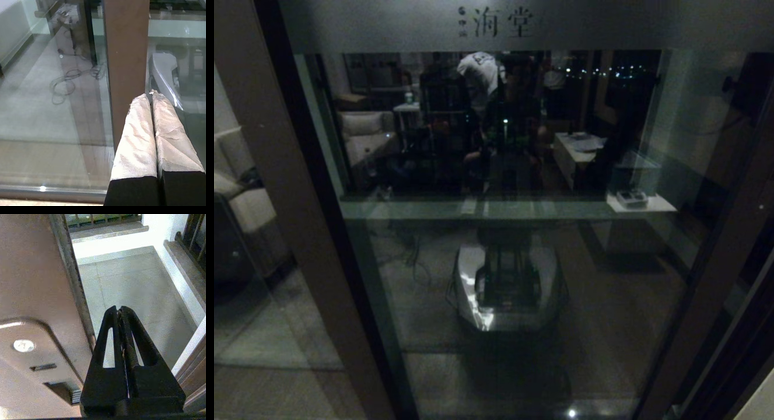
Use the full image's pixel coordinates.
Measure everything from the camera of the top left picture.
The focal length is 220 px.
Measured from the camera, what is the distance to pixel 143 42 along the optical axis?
0.384 meters

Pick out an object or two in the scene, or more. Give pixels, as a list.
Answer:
- floor track (15, 188)

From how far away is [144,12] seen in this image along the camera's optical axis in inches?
13.61

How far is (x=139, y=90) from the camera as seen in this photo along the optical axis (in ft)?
1.523

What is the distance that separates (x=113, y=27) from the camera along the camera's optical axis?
37.0 cm

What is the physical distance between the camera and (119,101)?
49.3cm

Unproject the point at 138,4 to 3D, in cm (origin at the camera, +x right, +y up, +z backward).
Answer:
(5.6, 15.2, -33.8)

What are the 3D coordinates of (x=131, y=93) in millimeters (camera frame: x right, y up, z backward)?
(64, 21, -472)

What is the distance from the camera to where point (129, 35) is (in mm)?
377

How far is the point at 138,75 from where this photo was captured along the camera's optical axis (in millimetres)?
436

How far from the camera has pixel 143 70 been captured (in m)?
0.426
